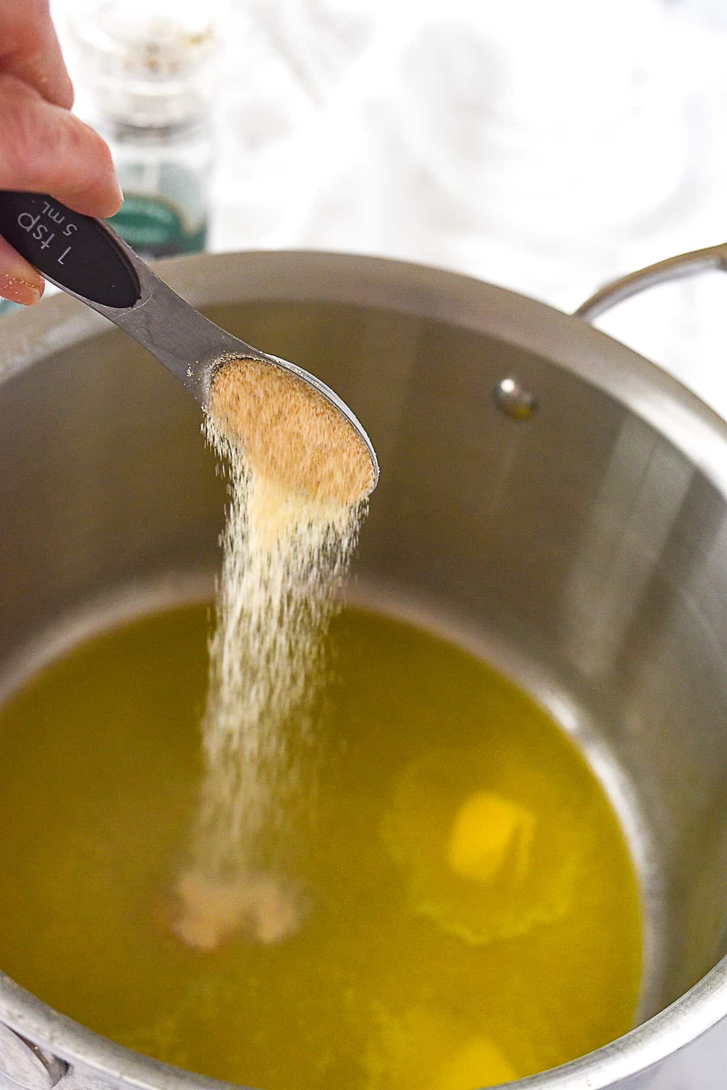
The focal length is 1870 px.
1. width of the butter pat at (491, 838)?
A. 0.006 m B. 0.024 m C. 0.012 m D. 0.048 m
B
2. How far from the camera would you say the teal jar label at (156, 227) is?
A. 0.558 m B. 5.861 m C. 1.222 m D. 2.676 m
A
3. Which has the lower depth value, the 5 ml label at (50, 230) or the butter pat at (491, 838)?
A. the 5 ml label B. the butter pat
A
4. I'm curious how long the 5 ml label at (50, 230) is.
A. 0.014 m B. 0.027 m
A
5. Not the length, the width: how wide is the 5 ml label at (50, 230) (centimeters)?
0.9 cm
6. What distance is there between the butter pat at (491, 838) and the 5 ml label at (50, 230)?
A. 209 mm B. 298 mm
A
